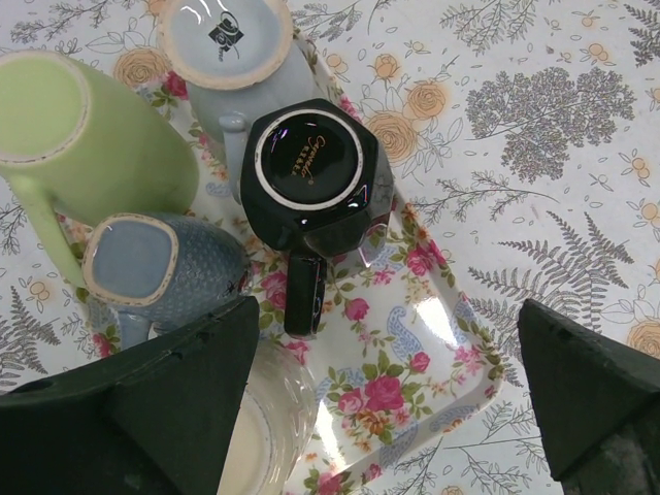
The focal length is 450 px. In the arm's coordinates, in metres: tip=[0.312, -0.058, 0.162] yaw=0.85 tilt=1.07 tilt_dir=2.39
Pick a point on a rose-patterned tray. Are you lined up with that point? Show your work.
Rose-patterned tray: at (400, 358)
Where the gripper would land if it went straight down: (375, 324)
Error right in the picture ~ 0.017 m
Error up in the picture ~ -0.022 m
Picture right, in the arm's axes = (cos(yaw), sin(yaw)) = (cos(0.85), sin(0.85)) = (0.660, 0.751)
Picture up, in the arm's axes = (-sin(yaw), cos(yaw)) = (-0.751, 0.660)
Move = error right * picture right + error up * picture up = 0.017 * (0.660, 0.751) + (-0.022) * (-0.751, 0.660) = (0.028, -0.002) m
New position = tip + move = (0.312, -0.058) + (0.028, -0.002) = (0.340, -0.060) m
Distance to move = sqrt(0.028**2 + (-0.002)**2) = 0.028 m
Lined up (within 0.02 m)? 0.028 >= 0.02, so no
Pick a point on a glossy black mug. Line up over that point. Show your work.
Glossy black mug: at (318, 174)
Where the gripper would land if it went straight down: (375, 324)
Error right in the picture ~ -0.027 m
Error up in the picture ~ 0.060 m
Picture right, in the arm's axes = (cos(yaw), sin(yaw)) = (cos(0.85), sin(0.85)) = (0.660, 0.751)
Picture up, in the arm's axes = (-sin(yaw), cos(yaw)) = (-0.751, 0.660)
Move = error right * picture right + error up * picture up = -0.027 * (0.660, 0.751) + 0.060 * (-0.751, 0.660) = (-0.063, 0.019) m
New position = tip + move = (0.312, -0.058) + (-0.063, 0.019) = (0.249, -0.039) m
Distance to move = sqrt((-0.063)**2 + 0.019**2) = 0.066 m
Lined up to begin with (within 0.02 m)? 0.066 >= 0.02, so no
